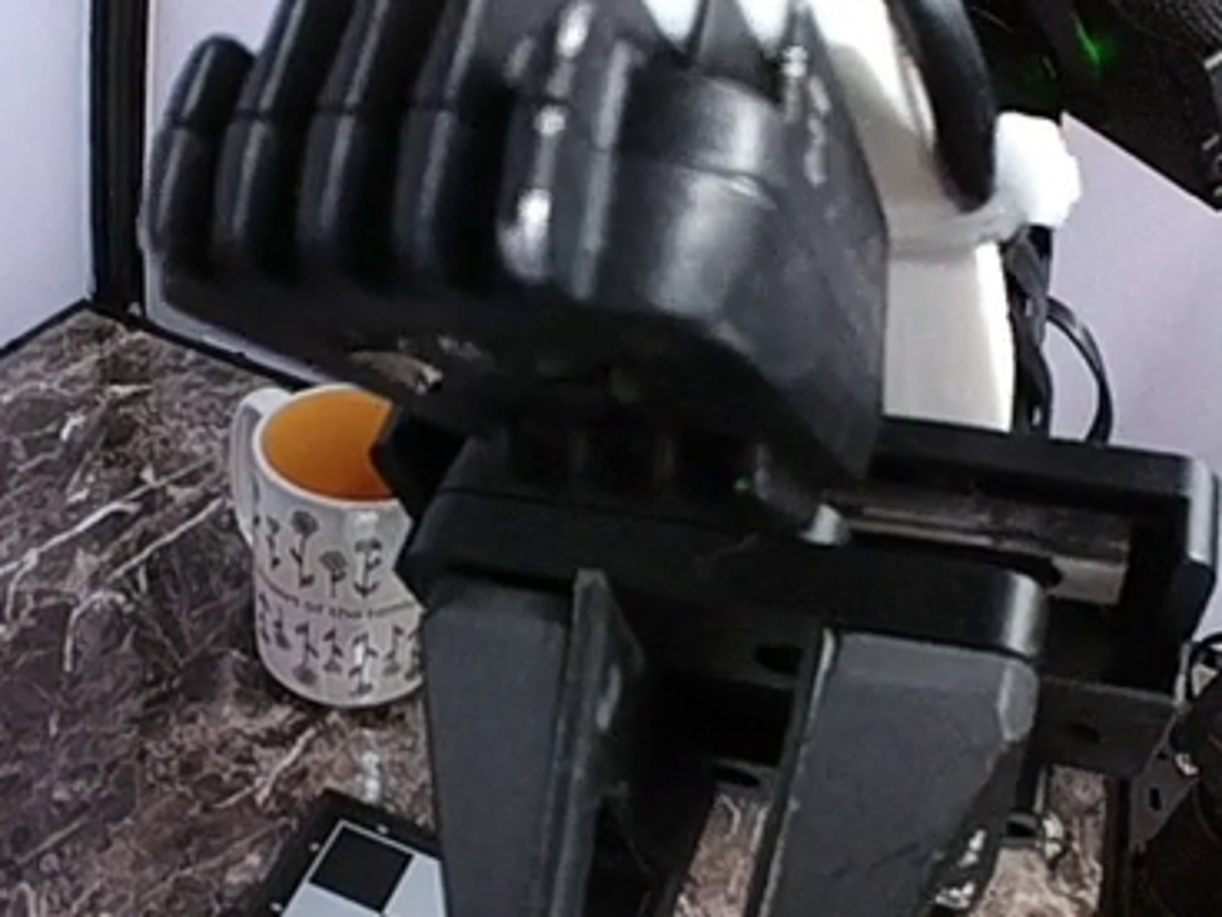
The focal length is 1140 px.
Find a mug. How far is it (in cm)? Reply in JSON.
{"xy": [323, 523], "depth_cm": 42.7}
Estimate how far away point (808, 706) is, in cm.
10.8
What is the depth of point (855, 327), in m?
0.074
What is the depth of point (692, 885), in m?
0.461
